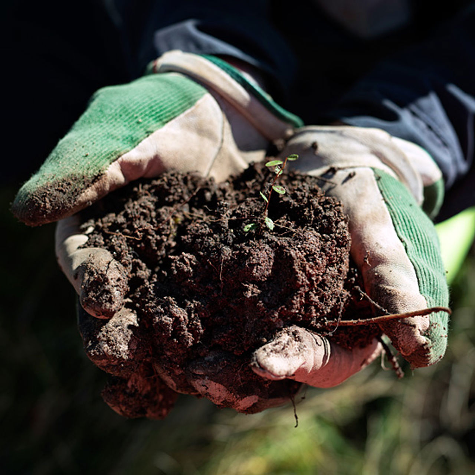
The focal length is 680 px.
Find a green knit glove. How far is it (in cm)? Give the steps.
Position in the image: (157, 134)
Edge pixels: (16, 196), (264, 93)
Size in the image = √((264 − 16)² + (196 − 93)²) = 269 px
Physical size ≈ 16.5 cm
Depth = focal length × physical size / size in the image = 680 × 16.5 / 269 = 41.7 cm
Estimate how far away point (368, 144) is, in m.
0.429
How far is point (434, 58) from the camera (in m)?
0.505
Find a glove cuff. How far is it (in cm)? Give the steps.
Position in the image: (365, 154)
Edge pixels: (292, 138), (441, 174)
Size in the image = √((441 − 292)² + (174 − 138)²) = 153 px
Physical size ≈ 9.7 cm
Depth = focal length × physical size / size in the image = 680 × 9.7 / 153 = 43.1 cm
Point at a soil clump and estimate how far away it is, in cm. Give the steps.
Position in the image: (215, 286)
Edge pixels: (84, 340), (347, 231)
Size in the image = √((347 − 84)² + (340 − 231)²) = 285 px
Physical size ≈ 16.0 cm
Depth = focal length × physical size / size in the image = 680 × 16.0 / 285 = 38.2 cm
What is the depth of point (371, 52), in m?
0.568
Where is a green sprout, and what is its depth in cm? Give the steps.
Position in the image: (273, 187)
Edge pixels: (251, 230), (292, 153)
Size in the image = √((292 − 251)² + (230 − 153)²) = 87 px
Physical size ≈ 5.0 cm
Depth = focal length × physical size / size in the image = 680 × 5.0 / 87 = 39.1 cm
